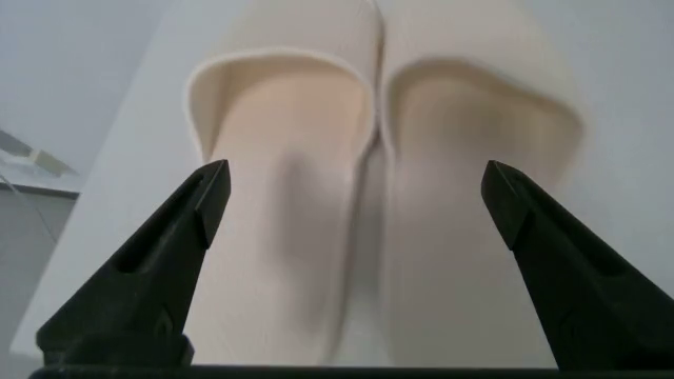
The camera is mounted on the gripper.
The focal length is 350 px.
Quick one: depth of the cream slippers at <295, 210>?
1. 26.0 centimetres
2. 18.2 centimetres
2
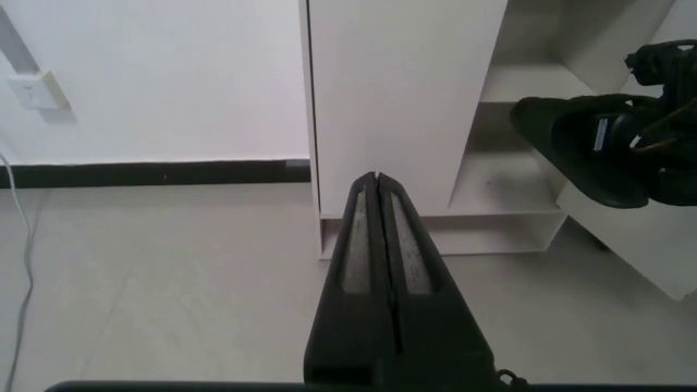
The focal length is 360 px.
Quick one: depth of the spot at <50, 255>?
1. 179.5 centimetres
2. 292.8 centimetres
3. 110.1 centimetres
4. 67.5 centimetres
4
